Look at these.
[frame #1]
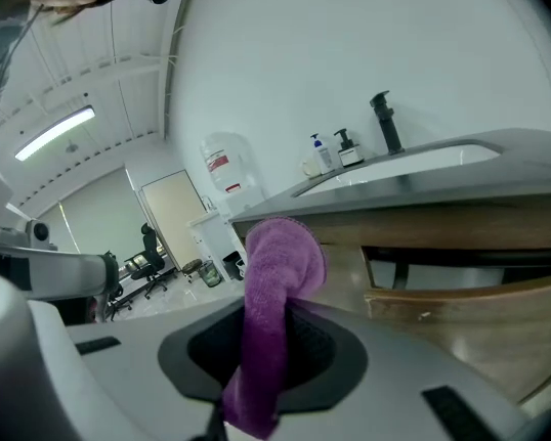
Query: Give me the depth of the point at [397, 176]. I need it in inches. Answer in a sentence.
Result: The estimated depth of the point at [397, 176] from the camera is 7.3 inches.
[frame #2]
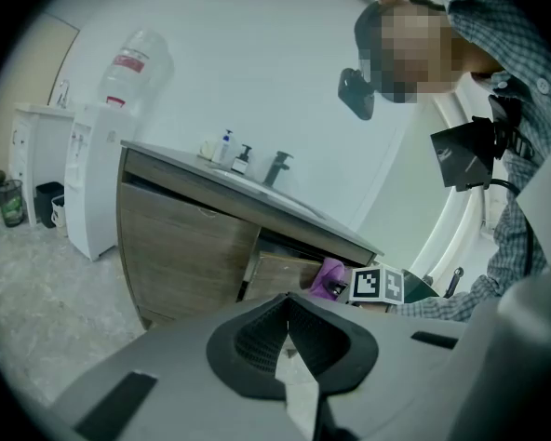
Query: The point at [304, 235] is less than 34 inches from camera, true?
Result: yes
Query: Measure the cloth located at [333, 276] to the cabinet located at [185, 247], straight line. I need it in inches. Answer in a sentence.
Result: The vector from the cloth located at [333, 276] to the cabinet located at [185, 247] has a length of 15.4 inches.
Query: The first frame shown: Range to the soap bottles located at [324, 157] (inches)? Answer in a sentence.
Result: As far as I can tell, the soap bottles located at [324, 157] are 24.5 inches from the camera.
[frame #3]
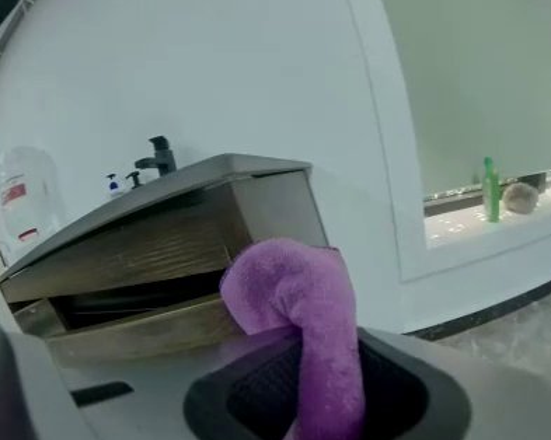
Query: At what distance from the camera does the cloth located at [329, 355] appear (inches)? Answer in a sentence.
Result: The z-distance from the camera to the cloth located at [329, 355] is 3.2 inches.
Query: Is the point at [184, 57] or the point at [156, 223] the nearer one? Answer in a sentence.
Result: Between the point at [156, 223] and the point at [184, 57], the nearer to the camera turns out to be the point at [156, 223].
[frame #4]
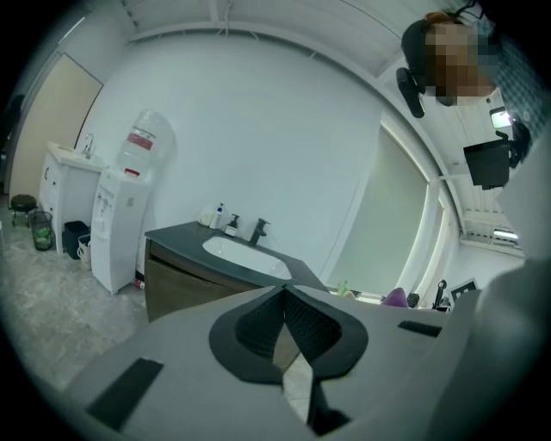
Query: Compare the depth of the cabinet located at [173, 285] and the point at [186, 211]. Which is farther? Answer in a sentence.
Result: Between the cabinet located at [173, 285] and the point at [186, 211], the one lying at greater depth is the point at [186, 211].
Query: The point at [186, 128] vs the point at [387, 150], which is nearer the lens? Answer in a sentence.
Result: Checking the point at [186, 128] against the point at [387, 150], the one with less depth is the point at [186, 128].
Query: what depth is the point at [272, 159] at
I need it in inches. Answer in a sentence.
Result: Looking through the camera, the point at [272, 159] is about 34.4 inches away.
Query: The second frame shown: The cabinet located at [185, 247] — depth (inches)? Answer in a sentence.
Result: In camera coordinates, the cabinet located at [185, 247] has a depth of 12.7 inches.
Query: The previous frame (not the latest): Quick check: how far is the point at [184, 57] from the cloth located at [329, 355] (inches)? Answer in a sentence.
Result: The distance separating the point at [184, 57] and the cloth located at [329, 355] is roughly 32.7 inches.
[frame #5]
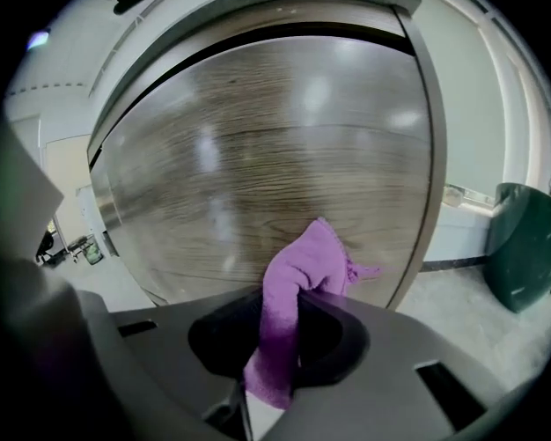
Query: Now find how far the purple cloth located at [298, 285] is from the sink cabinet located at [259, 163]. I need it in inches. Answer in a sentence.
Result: As the crow flies, the sink cabinet located at [259, 163] to the purple cloth located at [298, 285] is 3.7 inches.
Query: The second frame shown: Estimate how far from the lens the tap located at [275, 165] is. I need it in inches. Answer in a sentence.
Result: The tap located at [275, 165] sits 26.1 inches from the camera.
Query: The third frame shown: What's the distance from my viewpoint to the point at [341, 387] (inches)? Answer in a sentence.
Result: The camera sees the point at [341, 387] at a depth of 3.0 inches.
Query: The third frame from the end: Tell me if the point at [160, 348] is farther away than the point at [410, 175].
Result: no
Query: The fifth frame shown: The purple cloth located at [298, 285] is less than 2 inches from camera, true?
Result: no
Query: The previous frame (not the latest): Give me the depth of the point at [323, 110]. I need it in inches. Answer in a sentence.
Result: The camera depth at the point at [323, 110] is 35.3 inches.
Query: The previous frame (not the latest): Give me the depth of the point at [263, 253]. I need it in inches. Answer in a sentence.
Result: The photo places the point at [263, 253] at a depth of 31.7 inches.
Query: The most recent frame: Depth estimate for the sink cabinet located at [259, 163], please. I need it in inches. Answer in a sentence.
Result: Relative to the camera, the sink cabinet located at [259, 163] sits at a depth of 3.4 inches.
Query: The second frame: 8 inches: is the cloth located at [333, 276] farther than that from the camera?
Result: yes
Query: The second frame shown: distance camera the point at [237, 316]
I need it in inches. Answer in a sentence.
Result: The point at [237, 316] lies at roughly 2.8 inches from the camera.
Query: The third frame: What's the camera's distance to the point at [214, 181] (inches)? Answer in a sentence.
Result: The camera's distance to the point at [214, 181] comes out to 4.8 inches.
